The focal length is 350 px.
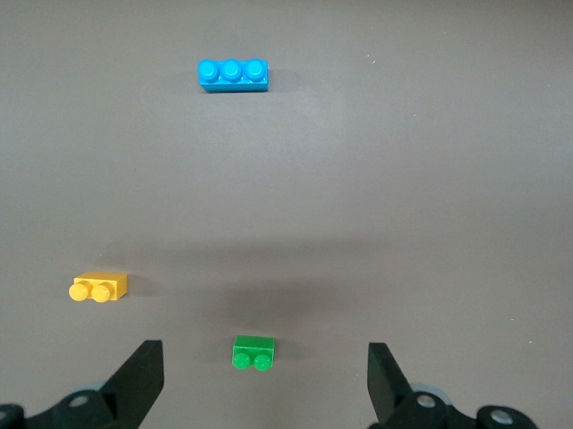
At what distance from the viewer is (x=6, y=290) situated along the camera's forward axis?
541 mm

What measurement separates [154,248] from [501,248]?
55.8 centimetres

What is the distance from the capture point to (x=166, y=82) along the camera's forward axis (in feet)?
1.667

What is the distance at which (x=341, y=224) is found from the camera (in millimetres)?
546

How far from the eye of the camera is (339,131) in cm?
52.7

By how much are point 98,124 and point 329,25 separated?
37.2 cm

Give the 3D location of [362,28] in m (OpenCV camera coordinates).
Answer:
(0.107, -0.281, 0.507)

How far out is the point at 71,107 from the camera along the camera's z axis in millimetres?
508

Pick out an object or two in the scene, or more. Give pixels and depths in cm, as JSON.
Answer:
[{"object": "blue three-stud brick", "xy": [233, 74], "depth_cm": 46.1}, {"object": "yellow block", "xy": [98, 287], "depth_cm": 49.4}, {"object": "green two-stud brick", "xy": [254, 353], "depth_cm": 52.8}]

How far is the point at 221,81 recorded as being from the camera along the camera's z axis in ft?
1.564

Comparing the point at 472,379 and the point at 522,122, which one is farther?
the point at 472,379

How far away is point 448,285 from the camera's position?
1.860 ft

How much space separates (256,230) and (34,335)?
39.7cm

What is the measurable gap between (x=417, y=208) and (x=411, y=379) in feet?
0.962

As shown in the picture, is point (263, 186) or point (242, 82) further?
point (263, 186)

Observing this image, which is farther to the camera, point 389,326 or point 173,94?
point 389,326

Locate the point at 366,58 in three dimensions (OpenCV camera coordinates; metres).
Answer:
(0.115, -0.238, 0.513)

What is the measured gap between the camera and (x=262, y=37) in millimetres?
504
